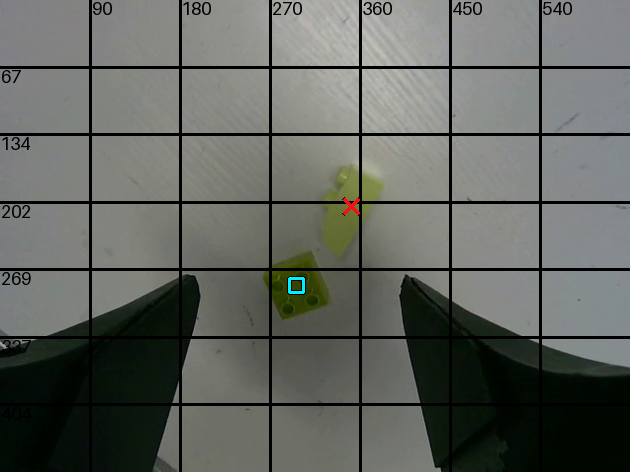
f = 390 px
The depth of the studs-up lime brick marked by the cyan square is 23.3 cm.
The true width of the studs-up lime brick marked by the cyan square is 3.3 cm.
